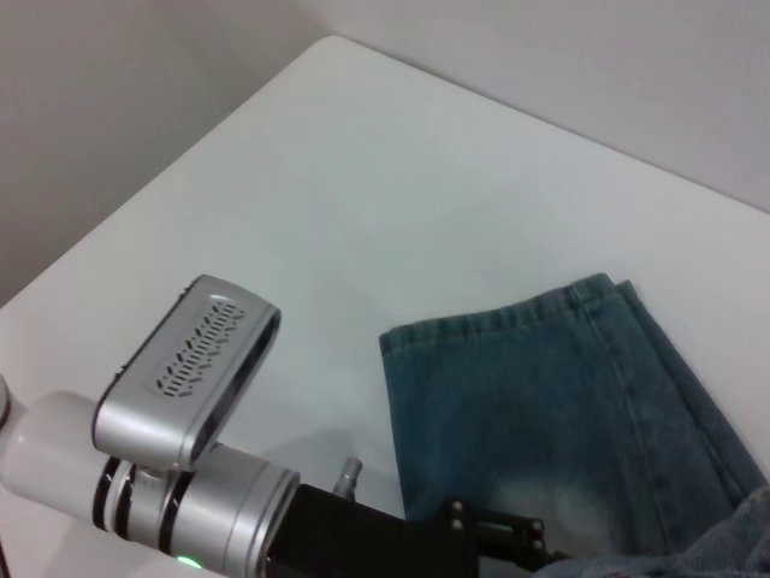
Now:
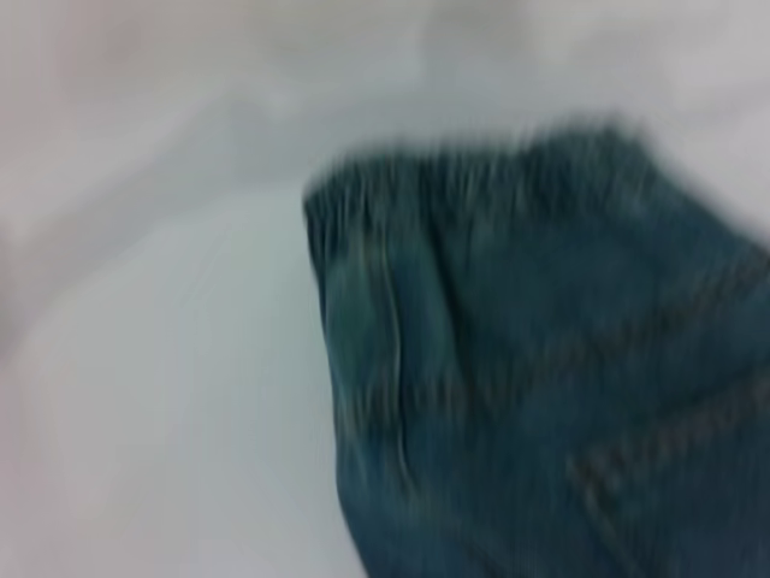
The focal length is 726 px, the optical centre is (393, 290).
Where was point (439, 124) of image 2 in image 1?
[415, 296]
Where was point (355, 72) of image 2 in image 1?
[348, 268]
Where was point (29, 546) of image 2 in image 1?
out of view
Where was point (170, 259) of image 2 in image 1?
[243, 439]
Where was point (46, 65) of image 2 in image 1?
[120, 307]
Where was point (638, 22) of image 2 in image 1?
[538, 192]
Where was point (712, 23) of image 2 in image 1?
[590, 184]
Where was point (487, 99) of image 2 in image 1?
[445, 270]
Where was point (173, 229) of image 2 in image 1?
[241, 416]
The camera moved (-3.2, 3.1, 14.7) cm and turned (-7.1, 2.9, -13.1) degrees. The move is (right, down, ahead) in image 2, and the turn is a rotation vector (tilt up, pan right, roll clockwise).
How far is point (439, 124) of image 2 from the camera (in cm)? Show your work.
Match in image 1: (415, 296)
Lens distortion: small
Without the rotation = (415, 296) rotated by (7.1, -2.9, 13.1) degrees = (387, 207)
Parallax in y = 207 - 124 = 83 px
Pixels from centre = 207 - 290 = -83 px
Depth = (focal length * move down - pixels from centre * move ahead) / parallax = (726 * 3.1 - (-83) * 14.7) / 83 = (2250.6 - (-1220.1)) / 83 = 3470.7 / 83 = 41.8 cm
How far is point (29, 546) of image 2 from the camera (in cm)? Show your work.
Match in image 1: out of view, so can't triangulate
Estimated depth: about 34.1 cm
